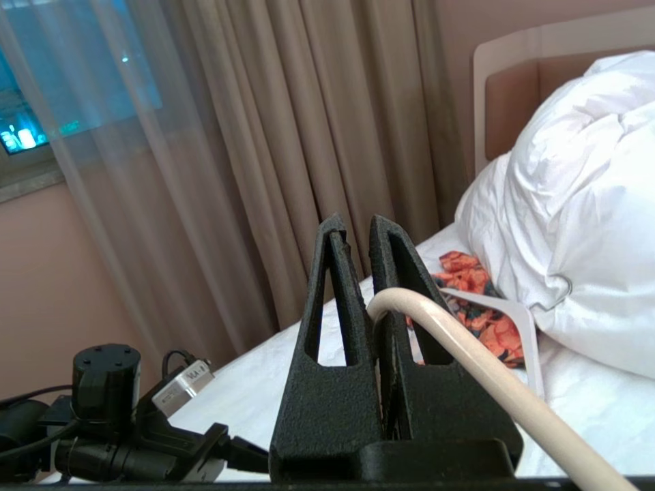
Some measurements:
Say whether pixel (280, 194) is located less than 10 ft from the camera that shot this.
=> yep
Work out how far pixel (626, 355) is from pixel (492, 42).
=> 3.8 ft
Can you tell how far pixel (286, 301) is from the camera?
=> 6.0 ft
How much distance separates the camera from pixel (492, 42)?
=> 4.9 ft
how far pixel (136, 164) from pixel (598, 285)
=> 4.5 ft
